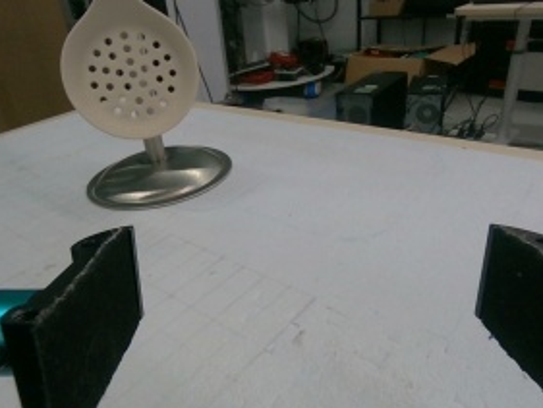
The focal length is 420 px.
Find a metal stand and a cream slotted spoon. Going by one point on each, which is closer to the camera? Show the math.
Metal stand: at (163, 174), depth: about 41.4 cm
Cream slotted spoon: at (130, 72), depth: about 36.6 cm
Comparison: 36.6 < 41.4
Closer to the camera: cream slotted spoon
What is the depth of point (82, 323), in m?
0.073
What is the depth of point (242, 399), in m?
0.197
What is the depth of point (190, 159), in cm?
43.9
